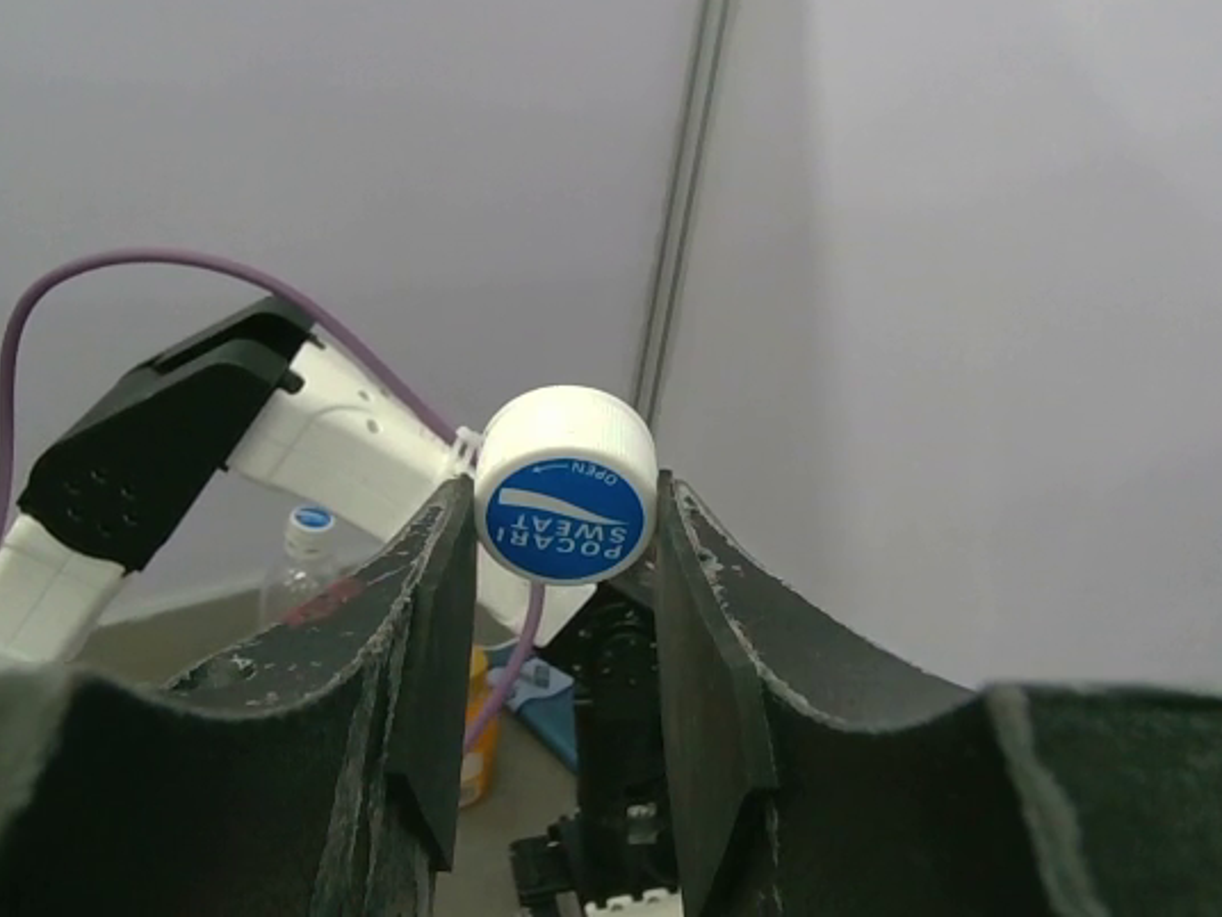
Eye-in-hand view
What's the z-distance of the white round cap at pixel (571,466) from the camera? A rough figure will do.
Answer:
I'd say 13 centimetres.
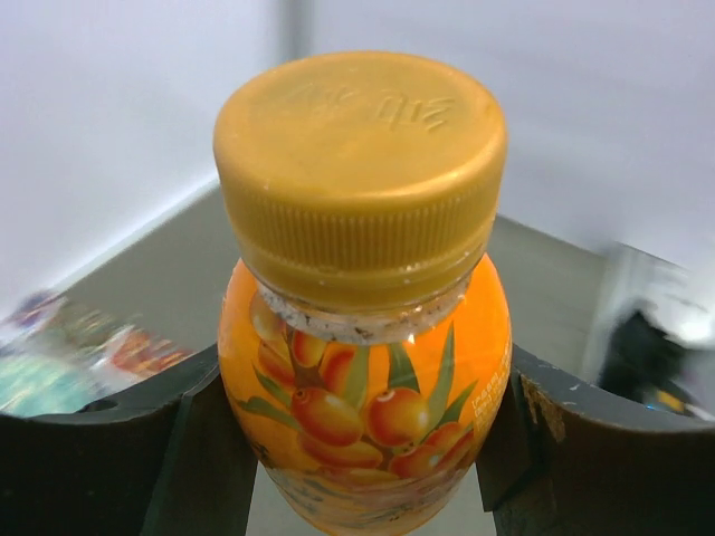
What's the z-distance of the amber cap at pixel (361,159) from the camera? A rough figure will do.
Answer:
I'd say 5 centimetres.
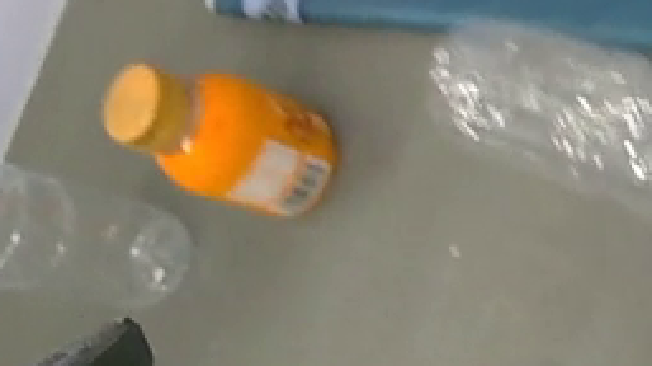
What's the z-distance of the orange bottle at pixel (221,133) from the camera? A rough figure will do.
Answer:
I'd say 48 centimetres.
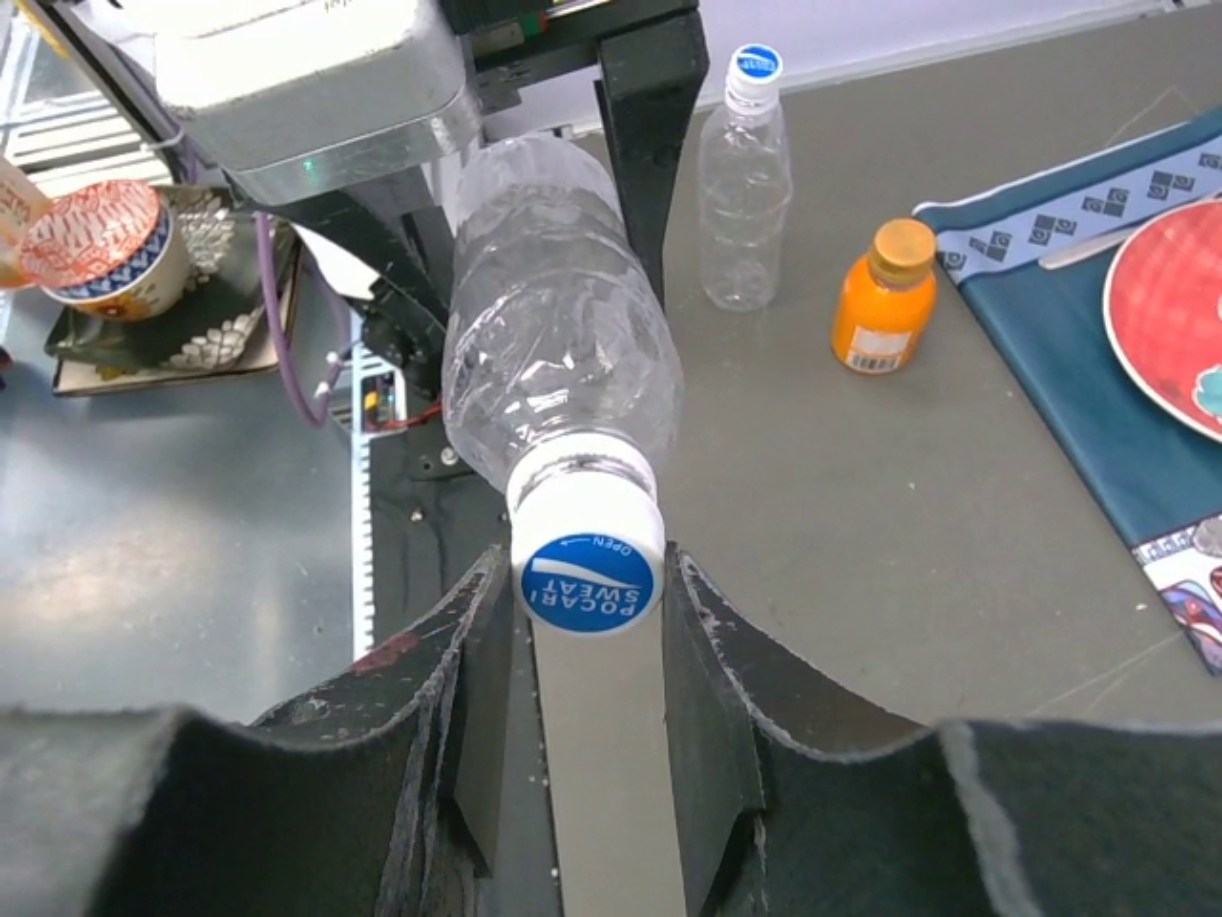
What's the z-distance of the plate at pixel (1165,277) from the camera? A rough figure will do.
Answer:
I'd say 56 centimetres.
